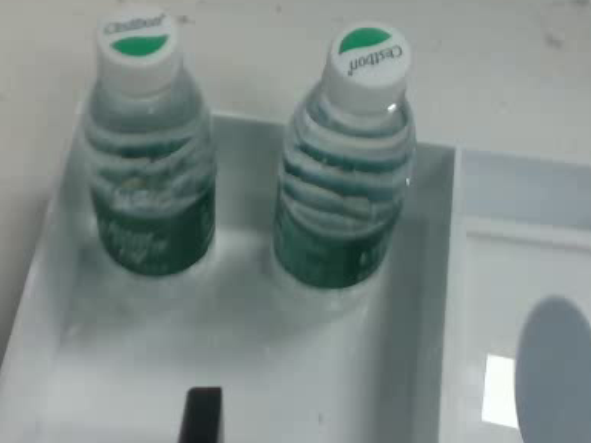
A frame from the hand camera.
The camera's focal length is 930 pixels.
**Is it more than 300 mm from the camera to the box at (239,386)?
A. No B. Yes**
B.

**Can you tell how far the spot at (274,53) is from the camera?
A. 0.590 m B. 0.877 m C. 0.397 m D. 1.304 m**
A.

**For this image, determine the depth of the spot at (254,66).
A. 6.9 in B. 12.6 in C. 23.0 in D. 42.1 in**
C.

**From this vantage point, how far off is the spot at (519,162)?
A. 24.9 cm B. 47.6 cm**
B.

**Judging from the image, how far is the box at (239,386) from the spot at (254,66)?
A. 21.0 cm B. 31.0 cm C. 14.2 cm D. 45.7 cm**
A.

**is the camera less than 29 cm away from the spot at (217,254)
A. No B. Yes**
A.

